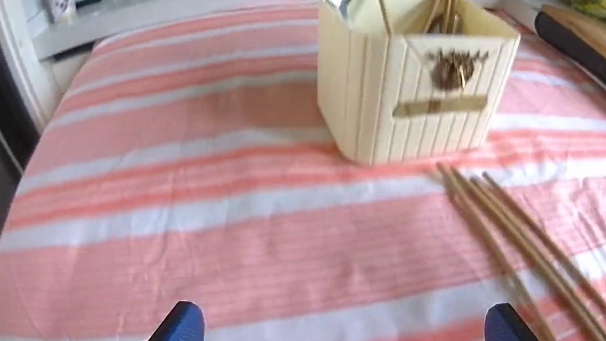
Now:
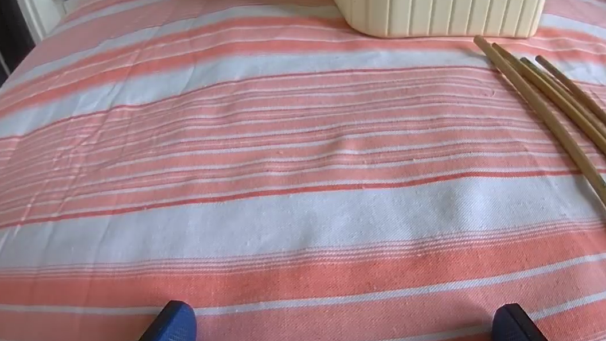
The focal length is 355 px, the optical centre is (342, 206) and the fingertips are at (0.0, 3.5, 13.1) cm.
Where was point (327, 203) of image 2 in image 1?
[349, 313]
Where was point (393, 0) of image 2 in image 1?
[377, 141]
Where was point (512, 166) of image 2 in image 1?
[458, 277]
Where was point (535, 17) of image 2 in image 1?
[484, 130]
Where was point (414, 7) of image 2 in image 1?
[392, 143]
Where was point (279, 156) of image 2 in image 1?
[314, 282]
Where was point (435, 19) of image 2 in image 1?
[407, 148]
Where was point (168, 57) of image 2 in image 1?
[203, 184]
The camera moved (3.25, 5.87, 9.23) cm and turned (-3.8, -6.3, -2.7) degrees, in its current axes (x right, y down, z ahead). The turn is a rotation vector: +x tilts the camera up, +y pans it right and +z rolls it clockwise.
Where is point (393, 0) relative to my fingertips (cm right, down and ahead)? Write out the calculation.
In image 1: (377, 141)
Lens distortion: too large to triangulate
Estimated depth ≈ 19.6 cm
Right of the camera ≈ 3.3 cm
Down from the camera ≈ -13.1 cm
Offset = (right, down, depth) − fingertips = (3.3, -13.1, 19.6) − (0.0, 3.5, 13.1) = (3.3, -16.6, 6.5) cm
Between the fingers? no
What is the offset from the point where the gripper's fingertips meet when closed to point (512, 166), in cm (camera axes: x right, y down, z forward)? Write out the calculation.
In image 1: (458, 277)
Lens distortion: too large to triangulate
Estimated depth ≈ 14.9 cm
Right of the camera ≈ 7.8 cm
Down from the camera ≈ -1.9 cm
Offset = (right, down, depth) − fingertips = (7.8, -1.9, 14.9) − (0.0, 3.5, 13.1) = (7.8, -5.4, 1.8) cm
Between the fingers? no
